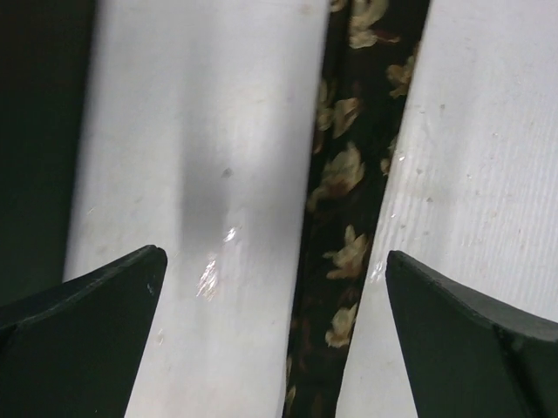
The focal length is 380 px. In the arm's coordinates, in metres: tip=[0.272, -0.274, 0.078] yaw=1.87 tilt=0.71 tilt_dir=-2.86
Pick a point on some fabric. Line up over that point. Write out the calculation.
Fabric: at (374, 26)
Spot straight below the gripper: (277, 222)
Offset right in the image ≈ 0.051 m
Offset up in the image ≈ 0.104 m
Image right, in the arm's axes = (cos(yaw), sin(yaw)) = (cos(1.87), sin(1.87)) = (-0.295, 0.956)
Image up, in the arm's axes = (-sin(yaw), cos(yaw)) = (-0.956, -0.295)
Move = offset right · image right + offset up · image up = 0.051 · (-0.295, 0.956) + 0.104 · (-0.956, -0.295) = (-0.114, 0.018) m
Target = tip + move = (0.272, -0.274) + (-0.114, 0.018) = (0.158, -0.256) m
Length of the move = √((-0.114)² + 0.018²) = 0.115 m
Lined up already (within 0.02 m)? 0.115 ≥ 0.02, so no
